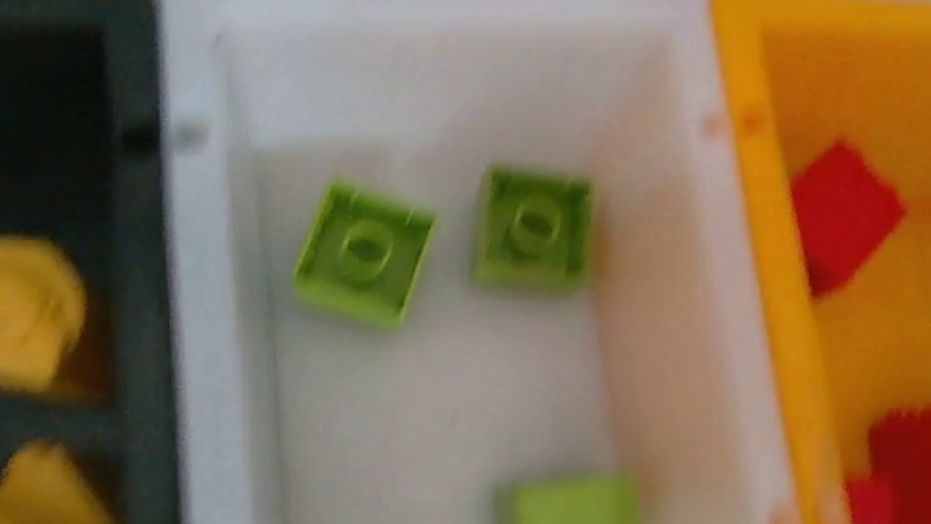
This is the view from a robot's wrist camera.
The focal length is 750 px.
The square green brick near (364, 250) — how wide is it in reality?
31 millimetres
